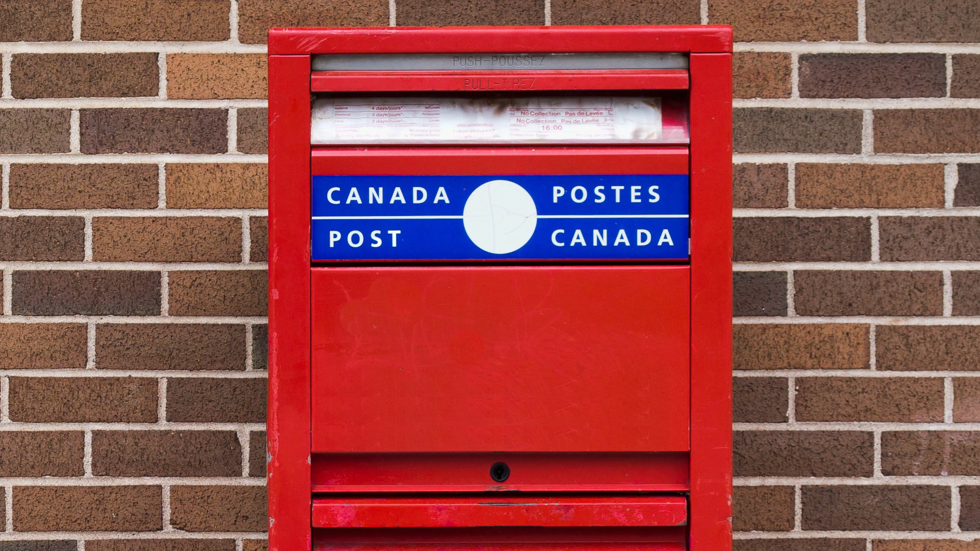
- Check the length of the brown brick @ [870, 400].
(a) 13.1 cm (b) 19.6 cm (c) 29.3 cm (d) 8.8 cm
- b
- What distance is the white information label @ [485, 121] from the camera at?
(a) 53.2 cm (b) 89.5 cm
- b
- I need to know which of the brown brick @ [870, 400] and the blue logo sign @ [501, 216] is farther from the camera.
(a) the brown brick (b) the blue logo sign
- a
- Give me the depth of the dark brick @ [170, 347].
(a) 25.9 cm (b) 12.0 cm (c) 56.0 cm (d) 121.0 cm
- d
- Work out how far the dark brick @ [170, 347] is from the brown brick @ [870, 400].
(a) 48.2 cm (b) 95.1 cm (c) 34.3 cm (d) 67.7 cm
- b
